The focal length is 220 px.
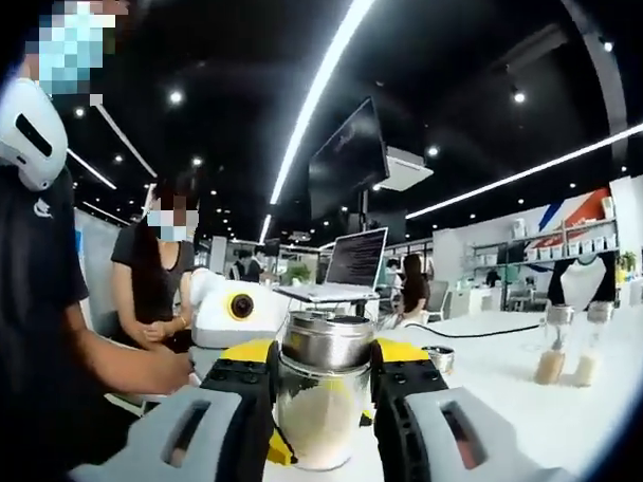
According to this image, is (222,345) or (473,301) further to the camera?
(473,301)

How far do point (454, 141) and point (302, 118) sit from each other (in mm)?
2243

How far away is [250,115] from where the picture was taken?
2.713 m

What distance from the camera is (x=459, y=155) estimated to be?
9.747ft

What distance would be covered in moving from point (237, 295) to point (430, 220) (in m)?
5.906

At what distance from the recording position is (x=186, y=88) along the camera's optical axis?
2.039 m

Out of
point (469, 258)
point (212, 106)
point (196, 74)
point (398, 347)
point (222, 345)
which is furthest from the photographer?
point (469, 258)

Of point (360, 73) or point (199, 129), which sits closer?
point (360, 73)

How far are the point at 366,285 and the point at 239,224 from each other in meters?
6.401

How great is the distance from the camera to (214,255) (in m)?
6.597

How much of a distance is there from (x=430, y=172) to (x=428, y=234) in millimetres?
2977

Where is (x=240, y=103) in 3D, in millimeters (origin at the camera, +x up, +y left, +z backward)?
(1851, 1090, -2448)

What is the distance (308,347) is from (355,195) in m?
0.792

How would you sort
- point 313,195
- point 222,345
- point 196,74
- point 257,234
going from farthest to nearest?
point 257,234
point 196,74
point 313,195
point 222,345

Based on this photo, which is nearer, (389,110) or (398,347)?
(398,347)

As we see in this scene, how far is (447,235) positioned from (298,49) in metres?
5.326

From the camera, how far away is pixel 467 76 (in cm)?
153.3

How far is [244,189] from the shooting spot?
5.082m

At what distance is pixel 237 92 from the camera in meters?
2.256

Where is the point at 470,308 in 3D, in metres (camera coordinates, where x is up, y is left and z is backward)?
(-0.993, -2.186, -2.664)

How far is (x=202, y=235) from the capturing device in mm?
6588

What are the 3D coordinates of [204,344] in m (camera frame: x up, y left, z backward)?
(-0.085, 0.097, -0.153)

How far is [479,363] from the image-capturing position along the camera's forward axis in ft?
1.011
